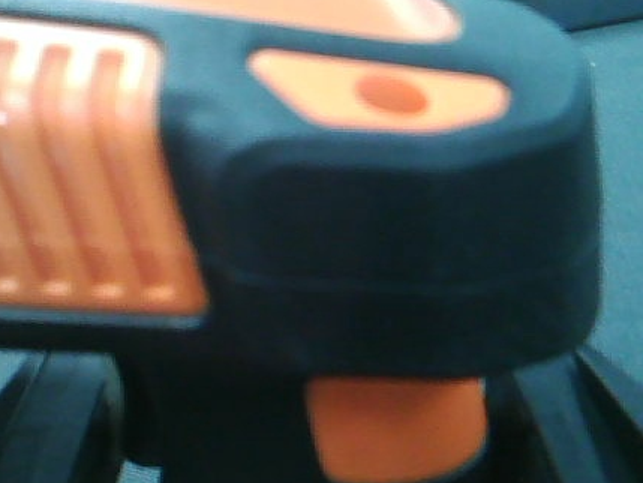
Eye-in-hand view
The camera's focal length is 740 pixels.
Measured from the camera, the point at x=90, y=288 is 6.2 cm away.
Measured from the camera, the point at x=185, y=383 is 8.2 cm away.
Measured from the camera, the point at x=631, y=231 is 32.7 cm away.
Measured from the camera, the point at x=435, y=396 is 8.0 cm away.
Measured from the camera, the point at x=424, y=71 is 6.0 cm away.
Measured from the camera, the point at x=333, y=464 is 8.3 cm away.
